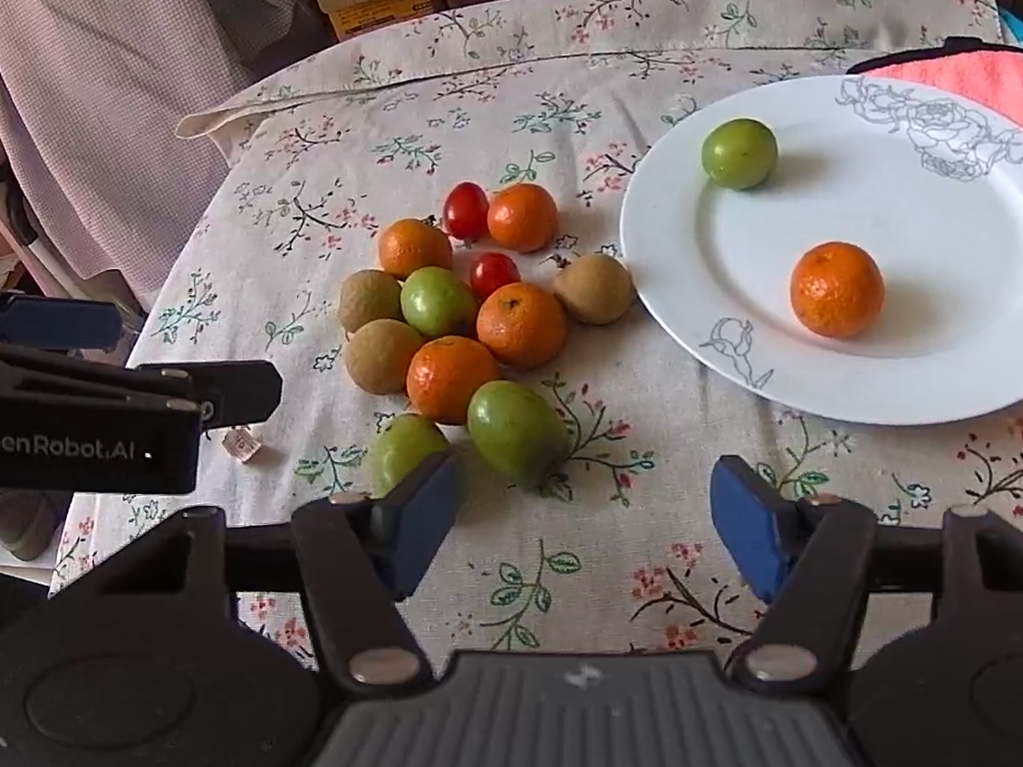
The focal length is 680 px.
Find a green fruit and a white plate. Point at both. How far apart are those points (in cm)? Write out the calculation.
Green fruit: at (738, 150), depth ≈ 26.8 cm
White plate: at (986, 241), depth ≈ 23.7 cm
Difference across the image ≈ 10.6 cm
Depth difference = 26.8 - 23.7 = 3.1 cm
Straight-line distance = sqrt(difference across the image^2 + depth difference^2) = sqrt(10.6^2 + 3.1^2) = 11.0 cm
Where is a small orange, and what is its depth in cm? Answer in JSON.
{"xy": [834, 286], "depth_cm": 20.4}
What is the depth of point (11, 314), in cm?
17.3
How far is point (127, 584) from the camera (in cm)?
6.4
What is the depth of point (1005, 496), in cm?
17.9
